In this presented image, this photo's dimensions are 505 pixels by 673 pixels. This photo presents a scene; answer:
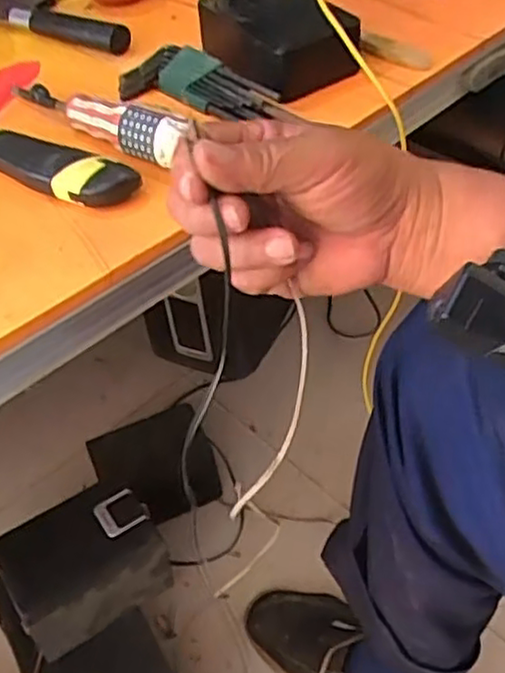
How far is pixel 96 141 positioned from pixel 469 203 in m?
0.266

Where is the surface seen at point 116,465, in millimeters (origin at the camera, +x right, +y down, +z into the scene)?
(-162, 155, 811)

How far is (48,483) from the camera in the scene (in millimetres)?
933

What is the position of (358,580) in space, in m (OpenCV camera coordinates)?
(0.094, 0.217, 0.598)

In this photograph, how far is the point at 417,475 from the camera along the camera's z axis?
416 millimetres

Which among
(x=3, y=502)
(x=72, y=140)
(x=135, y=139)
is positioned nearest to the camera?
(x=135, y=139)

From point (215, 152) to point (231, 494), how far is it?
0.660m

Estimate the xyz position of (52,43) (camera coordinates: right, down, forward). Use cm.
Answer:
(-16.9, -24.5, 60.0)

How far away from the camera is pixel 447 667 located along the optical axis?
559 mm

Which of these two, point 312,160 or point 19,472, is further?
point 19,472

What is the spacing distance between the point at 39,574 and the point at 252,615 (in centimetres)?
26.5

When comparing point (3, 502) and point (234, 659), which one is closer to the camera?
point (234, 659)

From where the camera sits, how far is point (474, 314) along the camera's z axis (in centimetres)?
30.3

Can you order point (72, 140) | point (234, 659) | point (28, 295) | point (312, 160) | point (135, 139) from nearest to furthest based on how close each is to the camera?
point (312, 160), point (28, 295), point (135, 139), point (72, 140), point (234, 659)

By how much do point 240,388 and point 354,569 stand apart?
0.400 meters

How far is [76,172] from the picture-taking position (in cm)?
43.2

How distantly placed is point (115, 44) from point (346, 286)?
341 millimetres

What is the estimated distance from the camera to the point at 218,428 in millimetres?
966

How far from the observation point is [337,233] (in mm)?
340

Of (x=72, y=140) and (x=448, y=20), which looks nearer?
(x=72, y=140)

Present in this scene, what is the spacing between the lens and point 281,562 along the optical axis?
2.752 feet

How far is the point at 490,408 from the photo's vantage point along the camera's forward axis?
374 millimetres

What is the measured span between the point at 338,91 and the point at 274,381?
48.0cm
